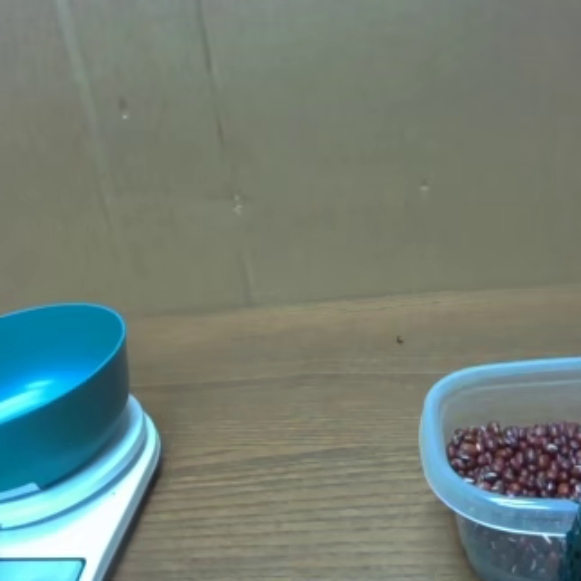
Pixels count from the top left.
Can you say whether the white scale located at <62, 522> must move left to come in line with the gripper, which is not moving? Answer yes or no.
No.
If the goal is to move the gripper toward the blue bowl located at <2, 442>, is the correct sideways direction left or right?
left
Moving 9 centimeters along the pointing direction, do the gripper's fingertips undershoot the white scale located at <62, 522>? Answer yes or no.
Yes.
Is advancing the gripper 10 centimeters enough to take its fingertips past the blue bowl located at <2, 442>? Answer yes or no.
No.
